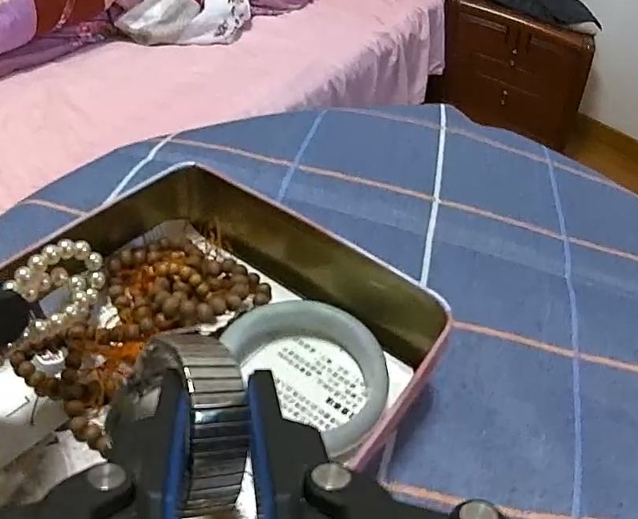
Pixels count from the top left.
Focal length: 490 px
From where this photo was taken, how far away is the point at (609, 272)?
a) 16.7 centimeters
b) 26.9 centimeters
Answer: b
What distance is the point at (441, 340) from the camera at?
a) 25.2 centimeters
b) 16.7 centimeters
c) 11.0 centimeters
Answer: b
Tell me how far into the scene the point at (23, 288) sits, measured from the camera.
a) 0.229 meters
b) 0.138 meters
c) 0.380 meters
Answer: b
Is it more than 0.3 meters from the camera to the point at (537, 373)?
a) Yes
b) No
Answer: b
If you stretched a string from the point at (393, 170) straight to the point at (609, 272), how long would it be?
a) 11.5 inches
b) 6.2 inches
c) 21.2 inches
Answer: b
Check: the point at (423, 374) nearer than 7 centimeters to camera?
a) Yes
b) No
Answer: b
